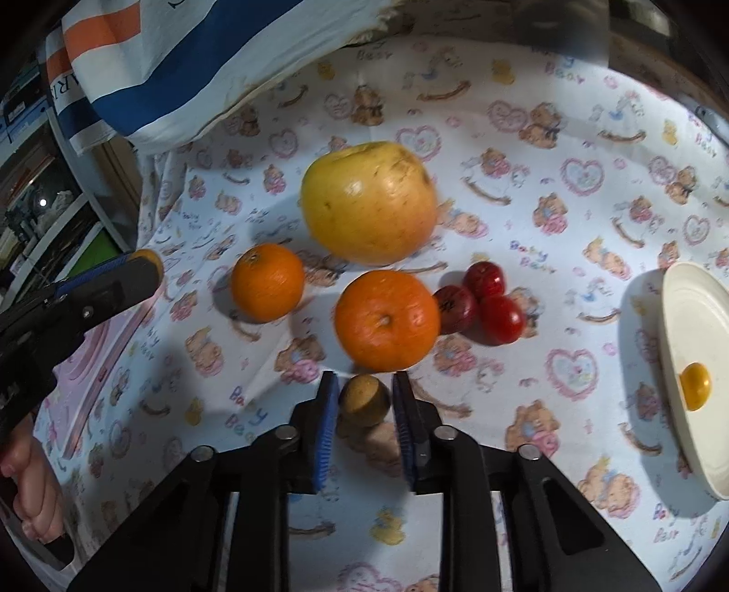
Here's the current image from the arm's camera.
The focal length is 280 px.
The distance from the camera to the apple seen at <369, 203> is 14 cm.
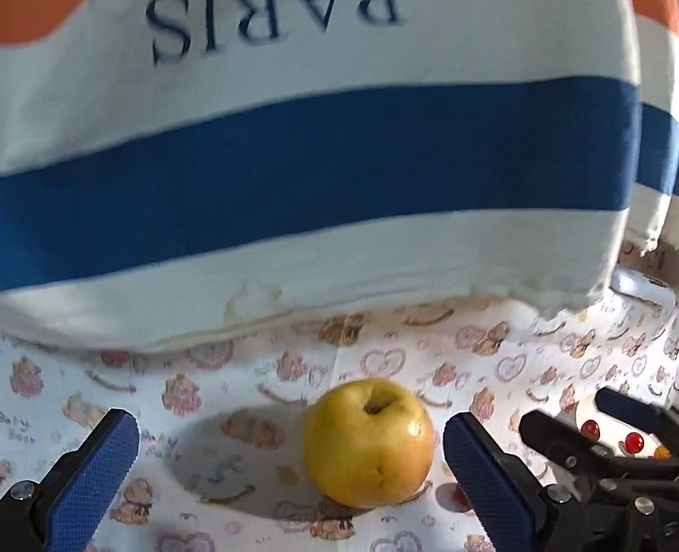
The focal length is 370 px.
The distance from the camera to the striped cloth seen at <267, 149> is 15 cm.
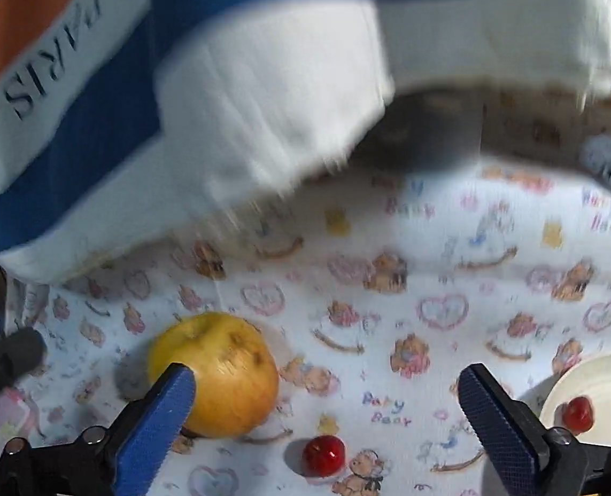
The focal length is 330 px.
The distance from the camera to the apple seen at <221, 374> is 17 cm.
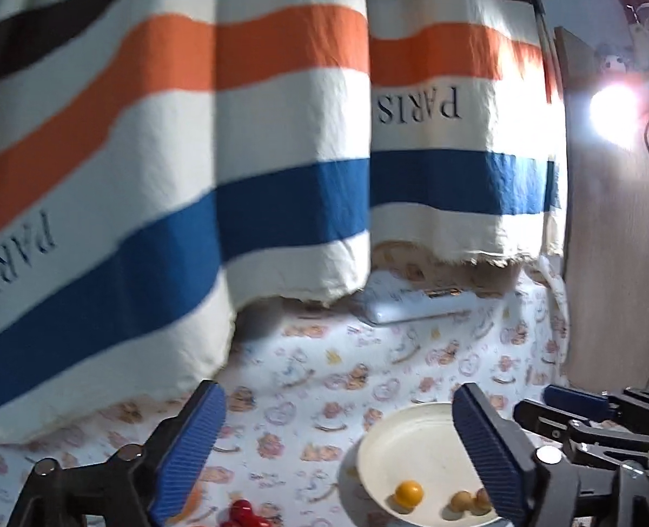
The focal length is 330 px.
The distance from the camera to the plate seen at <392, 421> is 36 cm.
